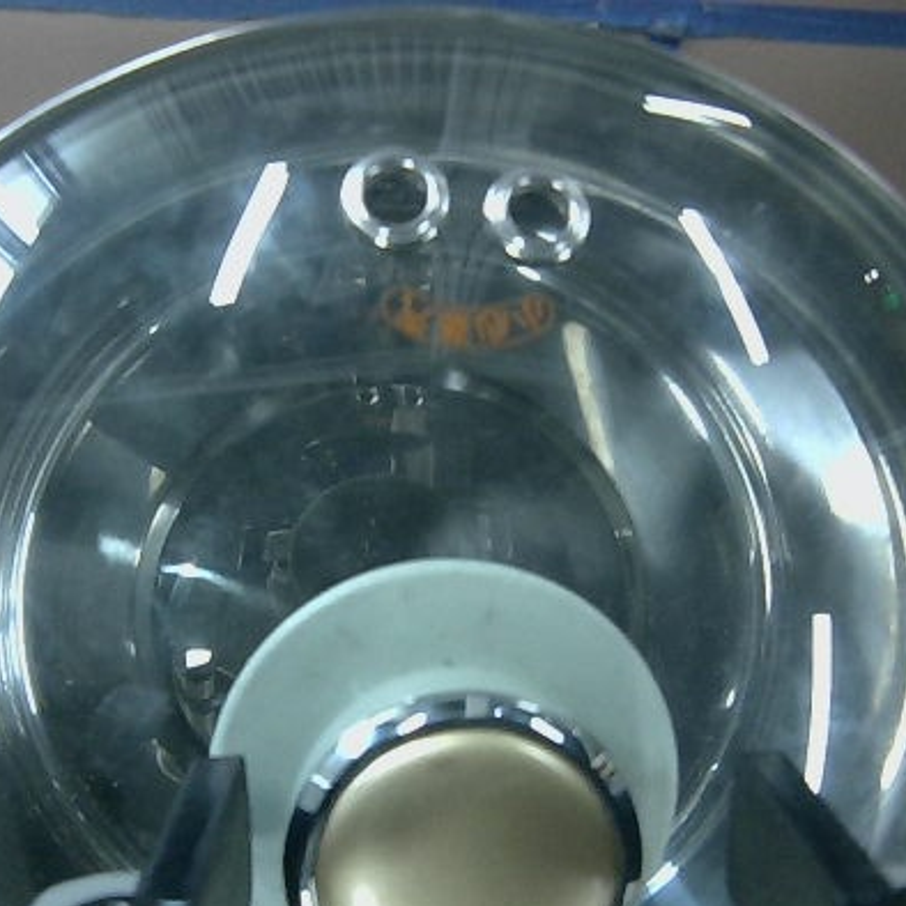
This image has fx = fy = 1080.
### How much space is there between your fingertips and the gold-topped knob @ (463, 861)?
30 mm

